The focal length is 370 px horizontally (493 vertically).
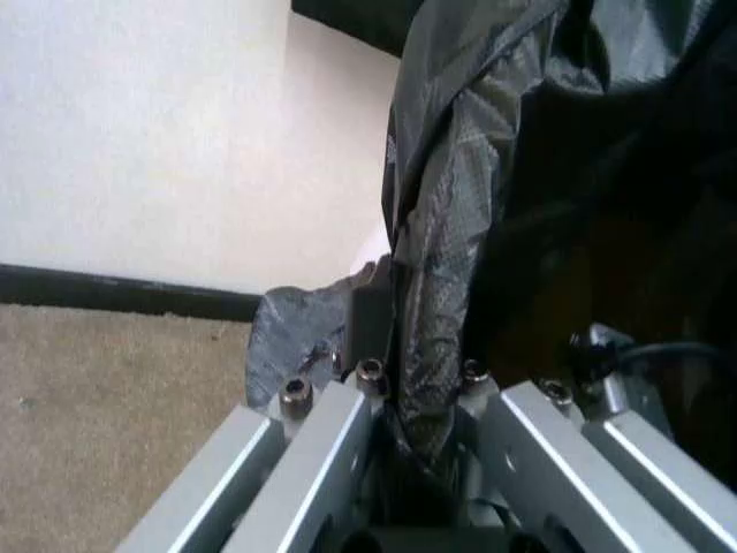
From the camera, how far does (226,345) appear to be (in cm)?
62.6

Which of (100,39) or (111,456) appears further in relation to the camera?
(111,456)

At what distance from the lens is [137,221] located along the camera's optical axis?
0.519 meters

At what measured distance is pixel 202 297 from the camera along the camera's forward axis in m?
0.610

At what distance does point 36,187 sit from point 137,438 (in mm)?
271

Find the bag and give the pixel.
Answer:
[443,230]

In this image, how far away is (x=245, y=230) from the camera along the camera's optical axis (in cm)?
56.5

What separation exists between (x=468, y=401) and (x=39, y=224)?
613mm

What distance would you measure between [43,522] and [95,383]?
0.140 m

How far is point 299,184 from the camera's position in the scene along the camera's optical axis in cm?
54.0

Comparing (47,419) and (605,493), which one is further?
(47,419)

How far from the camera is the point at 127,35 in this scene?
39.7cm

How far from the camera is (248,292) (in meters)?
0.631

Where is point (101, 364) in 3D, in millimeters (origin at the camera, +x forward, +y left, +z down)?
(534, 381, 90)

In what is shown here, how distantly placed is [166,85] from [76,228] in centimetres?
21.4

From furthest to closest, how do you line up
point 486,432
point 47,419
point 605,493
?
1. point 47,419
2. point 486,432
3. point 605,493

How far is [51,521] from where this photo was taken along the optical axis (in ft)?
1.380

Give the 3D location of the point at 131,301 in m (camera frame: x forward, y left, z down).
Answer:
(0.581, 0.367, 0.024)
